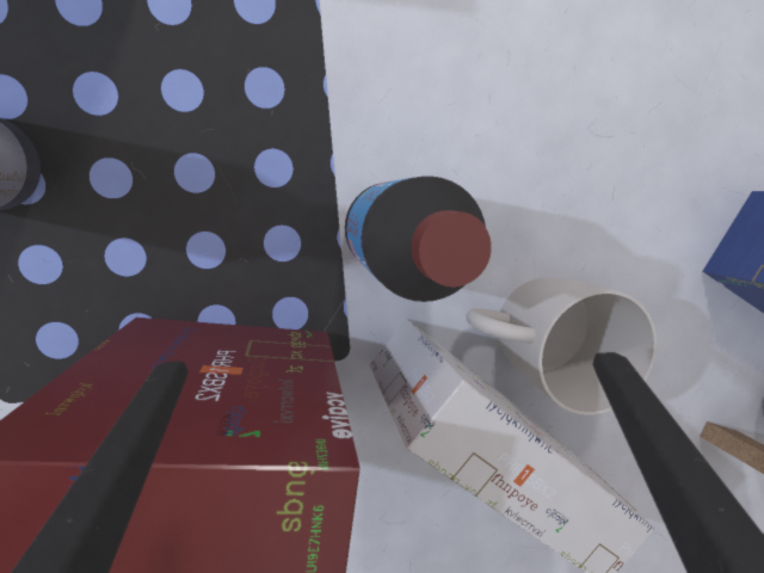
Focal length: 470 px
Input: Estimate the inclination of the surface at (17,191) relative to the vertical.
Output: Approximately 1 degree
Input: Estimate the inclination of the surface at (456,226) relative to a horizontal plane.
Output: Approximately 0 degrees
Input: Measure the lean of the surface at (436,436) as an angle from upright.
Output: Approximately 90 degrees
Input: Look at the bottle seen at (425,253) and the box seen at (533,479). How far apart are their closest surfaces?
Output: Approximately 1.4 inches
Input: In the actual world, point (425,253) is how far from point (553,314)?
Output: Approximately 5.1 inches
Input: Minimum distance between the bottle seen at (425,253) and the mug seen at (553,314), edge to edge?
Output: Approximately 1.5 inches
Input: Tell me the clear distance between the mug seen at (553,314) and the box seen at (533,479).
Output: Approximately 0.8 inches
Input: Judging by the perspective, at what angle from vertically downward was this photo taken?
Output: Approximately 15 degrees
